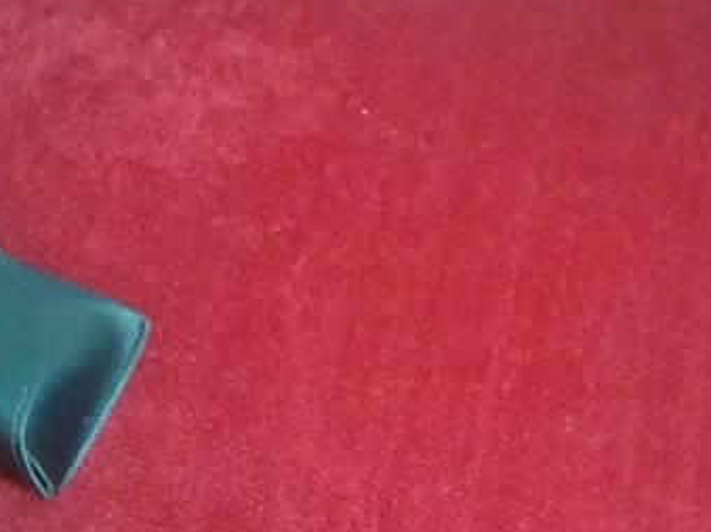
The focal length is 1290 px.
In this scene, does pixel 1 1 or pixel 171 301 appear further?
pixel 1 1

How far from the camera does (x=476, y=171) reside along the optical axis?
1.539ft

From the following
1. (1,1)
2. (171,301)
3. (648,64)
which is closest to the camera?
(171,301)

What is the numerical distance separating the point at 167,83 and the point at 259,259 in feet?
0.313

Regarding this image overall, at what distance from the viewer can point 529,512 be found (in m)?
0.387

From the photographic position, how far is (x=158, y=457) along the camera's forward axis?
0.407 meters

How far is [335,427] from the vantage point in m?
0.409

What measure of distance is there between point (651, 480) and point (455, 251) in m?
0.107

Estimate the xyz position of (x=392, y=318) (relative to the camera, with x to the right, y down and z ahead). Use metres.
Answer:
(0.012, 0.018, 0.433)

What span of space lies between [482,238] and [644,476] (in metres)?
0.104

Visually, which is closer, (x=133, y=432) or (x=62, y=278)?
(x=133, y=432)

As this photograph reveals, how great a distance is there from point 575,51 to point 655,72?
0.031 metres

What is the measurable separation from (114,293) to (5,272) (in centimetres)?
4.1

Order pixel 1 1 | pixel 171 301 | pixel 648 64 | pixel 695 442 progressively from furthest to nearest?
pixel 1 1, pixel 648 64, pixel 171 301, pixel 695 442

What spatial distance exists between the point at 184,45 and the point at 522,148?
0.468 ft

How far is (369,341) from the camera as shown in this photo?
428mm

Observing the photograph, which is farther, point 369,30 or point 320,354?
point 369,30

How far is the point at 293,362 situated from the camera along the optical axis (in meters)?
0.425

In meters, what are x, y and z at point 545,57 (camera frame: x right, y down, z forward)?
(0.073, -0.079, 0.501)

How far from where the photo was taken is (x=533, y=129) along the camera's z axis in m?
0.479

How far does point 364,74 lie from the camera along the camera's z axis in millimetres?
502

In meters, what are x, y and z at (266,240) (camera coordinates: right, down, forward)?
(-0.032, -0.009, 0.456)

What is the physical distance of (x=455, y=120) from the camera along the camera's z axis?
1.590 ft
